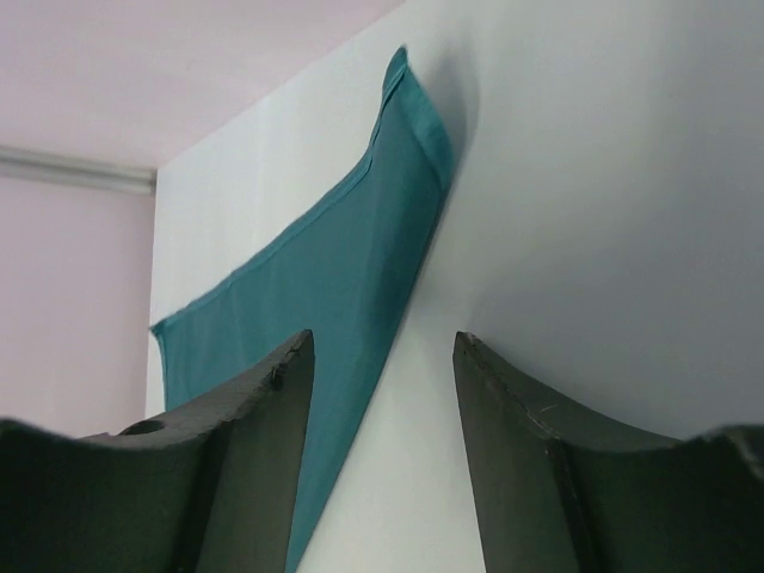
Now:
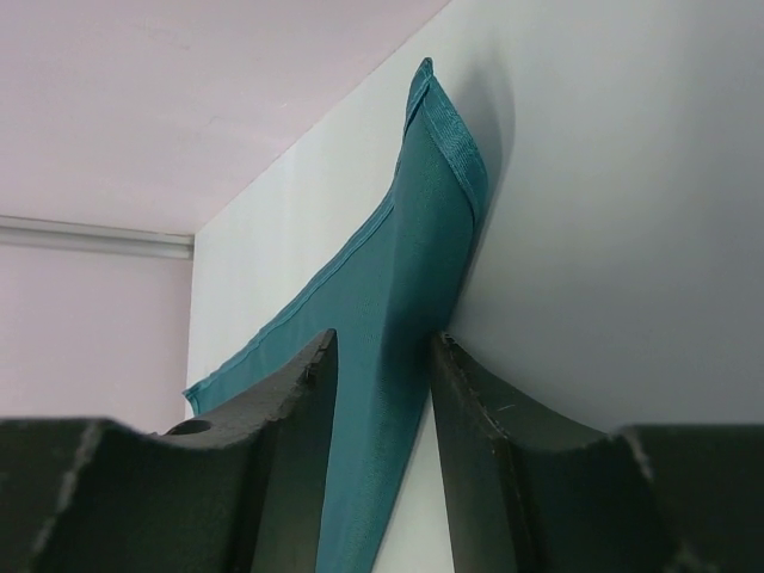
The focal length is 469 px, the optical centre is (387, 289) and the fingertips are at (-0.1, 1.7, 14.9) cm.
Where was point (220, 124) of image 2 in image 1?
[198, 71]
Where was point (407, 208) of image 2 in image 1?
[384, 181]
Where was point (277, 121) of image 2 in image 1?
[255, 73]
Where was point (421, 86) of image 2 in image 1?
[397, 73]
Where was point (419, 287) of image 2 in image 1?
[391, 248]
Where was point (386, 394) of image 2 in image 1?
[361, 341]
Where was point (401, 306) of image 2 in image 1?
[377, 268]
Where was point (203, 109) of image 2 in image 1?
[184, 57]
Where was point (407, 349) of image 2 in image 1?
[378, 301]
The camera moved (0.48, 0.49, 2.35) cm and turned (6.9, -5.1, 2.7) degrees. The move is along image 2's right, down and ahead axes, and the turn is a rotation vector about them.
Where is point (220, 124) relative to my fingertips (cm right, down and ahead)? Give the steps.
Match in image 1: (198, 71)
Lens distortion: small, but the shift is too small to rely on once the turn is undone
Depth ≈ 25.9 cm
Right of the camera = (x - centre x) × depth / focal length = (220 - 387) × 25.9 / 469 = -9.2 cm
Down from the camera = (y - centre y) × depth / focal length = (124 - 289) × 25.9 / 469 = -9.1 cm
Offset = (right, down, depth) - fingertips = (-9.2, -9.1, 25.9) - (-0.1, 1.7, 14.9) = (-9.1, -10.8, 11.0) cm
Between the fingers? no
